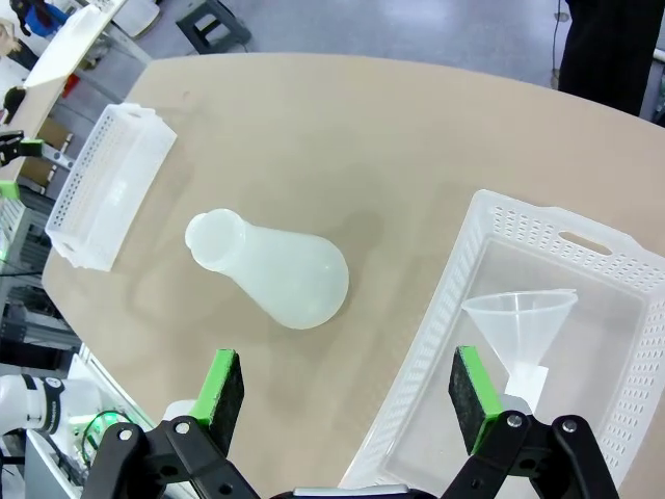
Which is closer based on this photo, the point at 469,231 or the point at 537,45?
the point at 469,231

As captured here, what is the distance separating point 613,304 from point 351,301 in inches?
10.70

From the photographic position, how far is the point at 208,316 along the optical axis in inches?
18.21

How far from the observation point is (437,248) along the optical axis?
0.377 meters

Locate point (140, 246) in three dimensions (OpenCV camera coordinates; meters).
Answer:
(-0.315, -0.012, 0.554)

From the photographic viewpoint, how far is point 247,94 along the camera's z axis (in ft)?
1.826

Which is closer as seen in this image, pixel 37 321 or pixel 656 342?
pixel 656 342

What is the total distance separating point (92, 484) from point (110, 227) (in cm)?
58.7

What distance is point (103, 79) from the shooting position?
276.1 centimetres

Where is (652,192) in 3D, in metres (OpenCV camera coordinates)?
(0.338, -0.065, 0.298)

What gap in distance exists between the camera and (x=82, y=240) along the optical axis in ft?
2.094

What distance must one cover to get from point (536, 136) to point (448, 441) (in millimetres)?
333

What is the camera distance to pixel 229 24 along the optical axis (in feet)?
5.968

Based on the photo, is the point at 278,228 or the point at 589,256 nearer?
the point at 589,256

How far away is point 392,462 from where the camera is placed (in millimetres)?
331

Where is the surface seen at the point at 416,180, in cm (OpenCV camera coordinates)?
(8.9, -8.2, 40.7)

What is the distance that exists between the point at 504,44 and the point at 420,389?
1647mm

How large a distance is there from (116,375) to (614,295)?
2.190 feet

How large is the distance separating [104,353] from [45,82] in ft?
5.170

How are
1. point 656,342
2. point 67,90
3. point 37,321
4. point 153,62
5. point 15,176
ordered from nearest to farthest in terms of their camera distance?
point 656,342
point 153,62
point 15,176
point 37,321
point 67,90

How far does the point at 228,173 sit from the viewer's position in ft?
1.705

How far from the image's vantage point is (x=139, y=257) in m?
0.549

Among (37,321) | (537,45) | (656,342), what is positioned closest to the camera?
(656,342)
